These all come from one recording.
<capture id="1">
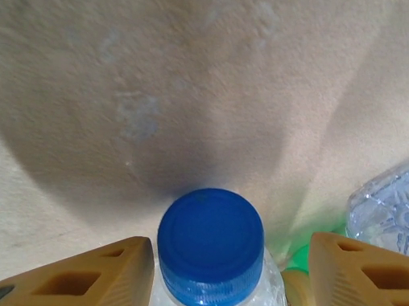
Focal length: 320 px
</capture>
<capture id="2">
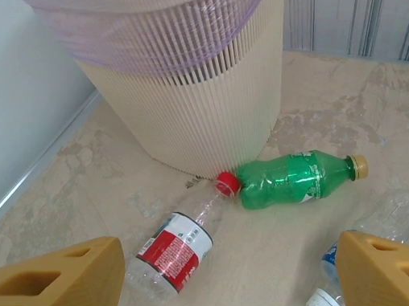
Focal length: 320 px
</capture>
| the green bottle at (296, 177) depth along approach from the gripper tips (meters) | 0.243 |
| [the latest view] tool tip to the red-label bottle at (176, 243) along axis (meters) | 0.181 |
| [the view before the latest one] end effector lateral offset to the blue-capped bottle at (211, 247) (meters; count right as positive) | -0.004 |
